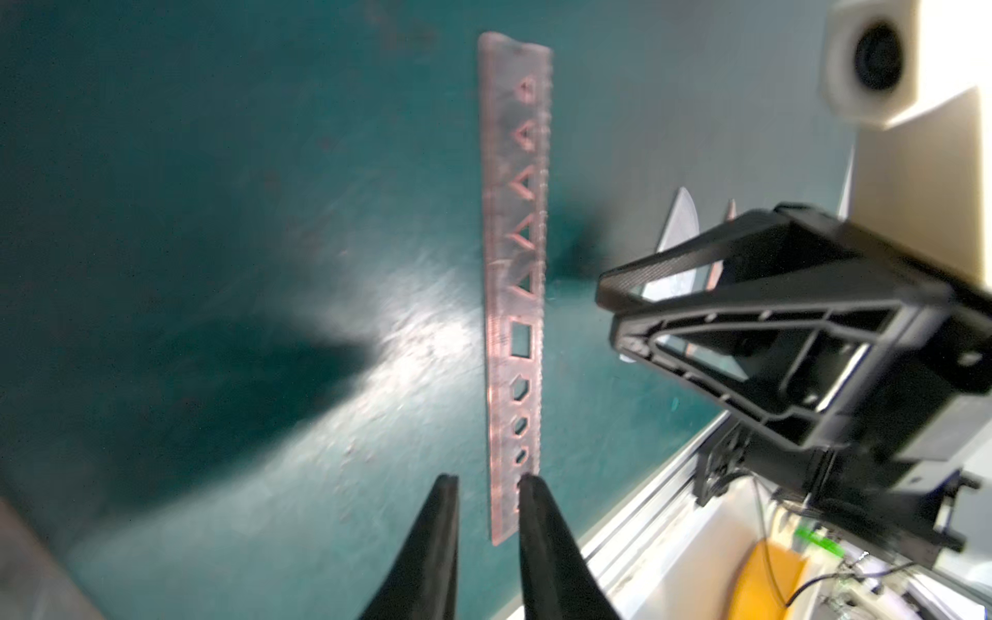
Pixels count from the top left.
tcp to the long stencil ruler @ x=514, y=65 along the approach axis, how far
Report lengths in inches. About 3.3 inches
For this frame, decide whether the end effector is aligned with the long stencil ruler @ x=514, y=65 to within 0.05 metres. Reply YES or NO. NO
